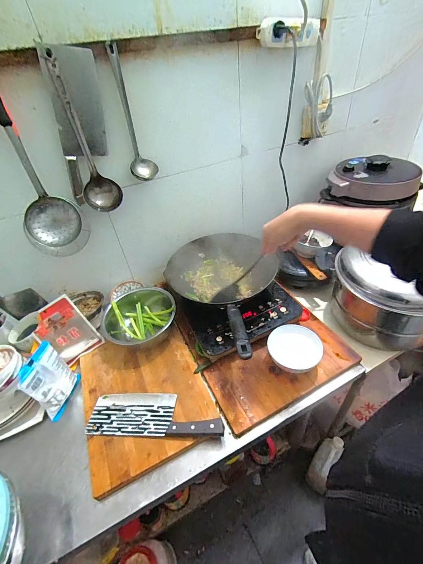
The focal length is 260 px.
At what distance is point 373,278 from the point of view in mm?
614

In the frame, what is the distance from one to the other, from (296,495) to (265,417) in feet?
3.037

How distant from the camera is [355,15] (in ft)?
2.679

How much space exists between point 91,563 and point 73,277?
2.945 feet

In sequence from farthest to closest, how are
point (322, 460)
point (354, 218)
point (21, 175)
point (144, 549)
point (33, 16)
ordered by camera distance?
point (322, 460) > point (144, 549) > point (21, 175) > point (33, 16) > point (354, 218)

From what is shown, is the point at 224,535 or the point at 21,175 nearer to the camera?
the point at 21,175

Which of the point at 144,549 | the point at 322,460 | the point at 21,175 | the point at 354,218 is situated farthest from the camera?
the point at 322,460

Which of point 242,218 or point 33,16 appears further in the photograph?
point 242,218

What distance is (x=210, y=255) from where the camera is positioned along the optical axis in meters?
0.879

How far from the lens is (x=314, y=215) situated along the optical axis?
1.346 ft

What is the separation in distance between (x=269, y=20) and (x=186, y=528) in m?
1.700

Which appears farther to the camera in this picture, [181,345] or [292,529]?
[292,529]

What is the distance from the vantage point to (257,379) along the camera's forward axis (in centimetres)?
64.1

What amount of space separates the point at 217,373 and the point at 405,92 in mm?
1256

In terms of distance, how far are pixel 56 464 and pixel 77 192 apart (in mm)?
620

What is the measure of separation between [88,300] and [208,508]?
1.009 m

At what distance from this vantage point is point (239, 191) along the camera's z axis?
3.060 feet

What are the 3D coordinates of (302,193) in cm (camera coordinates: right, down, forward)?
(44.0, -42.9, 126.7)

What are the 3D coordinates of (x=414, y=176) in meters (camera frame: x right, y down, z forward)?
(0.667, -0.346, 0.857)

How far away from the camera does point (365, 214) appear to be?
1.279 ft

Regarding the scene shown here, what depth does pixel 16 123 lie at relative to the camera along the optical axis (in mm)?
566

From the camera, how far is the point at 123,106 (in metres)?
0.595

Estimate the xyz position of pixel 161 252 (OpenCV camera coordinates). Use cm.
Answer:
(-17.7, -10.6, 92.7)
